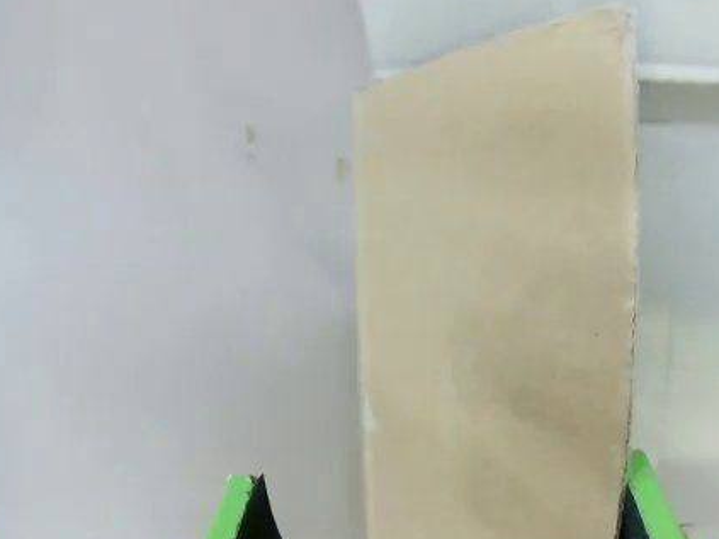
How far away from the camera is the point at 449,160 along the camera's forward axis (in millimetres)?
174

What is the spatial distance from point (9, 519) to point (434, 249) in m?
0.489

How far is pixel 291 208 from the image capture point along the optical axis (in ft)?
1.119

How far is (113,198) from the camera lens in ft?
1.240

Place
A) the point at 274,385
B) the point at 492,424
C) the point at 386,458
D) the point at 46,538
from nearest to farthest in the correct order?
the point at 492,424
the point at 386,458
the point at 274,385
the point at 46,538

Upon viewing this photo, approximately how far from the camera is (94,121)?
1.234ft

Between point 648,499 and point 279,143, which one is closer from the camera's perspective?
point 648,499

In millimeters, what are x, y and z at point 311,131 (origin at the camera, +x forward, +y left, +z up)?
(333, 26, 75)

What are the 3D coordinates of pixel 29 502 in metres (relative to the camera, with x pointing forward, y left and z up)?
(0.445, 0.280, -0.193)

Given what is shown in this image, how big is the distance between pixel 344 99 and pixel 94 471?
317mm

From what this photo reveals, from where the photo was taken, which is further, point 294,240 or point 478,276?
point 294,240

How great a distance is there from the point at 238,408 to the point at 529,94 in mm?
282

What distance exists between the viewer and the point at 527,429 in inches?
6.08

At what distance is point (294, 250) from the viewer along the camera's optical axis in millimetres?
343

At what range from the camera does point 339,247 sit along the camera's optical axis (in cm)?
33.6

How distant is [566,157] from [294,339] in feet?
0.784

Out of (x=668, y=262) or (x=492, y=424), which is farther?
(x=668, y=262)

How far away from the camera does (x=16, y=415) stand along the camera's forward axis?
43.3 centimetres

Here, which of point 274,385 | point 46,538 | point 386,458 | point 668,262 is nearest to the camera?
point 386,458

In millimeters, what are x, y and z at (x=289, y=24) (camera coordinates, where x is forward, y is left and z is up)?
(329, 40, 138)

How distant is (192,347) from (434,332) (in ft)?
0.738

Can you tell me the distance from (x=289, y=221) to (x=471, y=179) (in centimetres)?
19.0

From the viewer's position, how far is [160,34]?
1.163 ft
